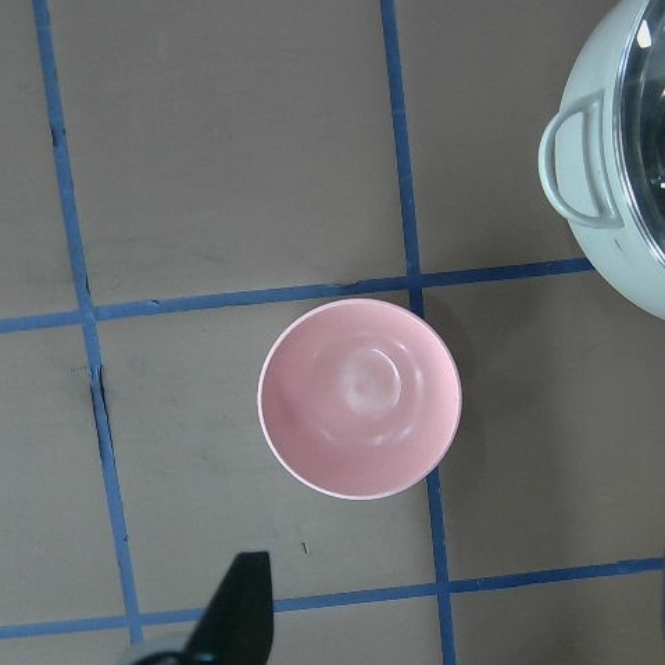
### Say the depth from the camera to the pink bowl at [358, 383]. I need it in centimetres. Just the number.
47

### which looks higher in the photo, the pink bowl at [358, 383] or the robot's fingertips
the pink bowl at [358, 383]

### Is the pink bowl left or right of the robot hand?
left

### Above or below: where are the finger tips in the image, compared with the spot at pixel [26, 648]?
above

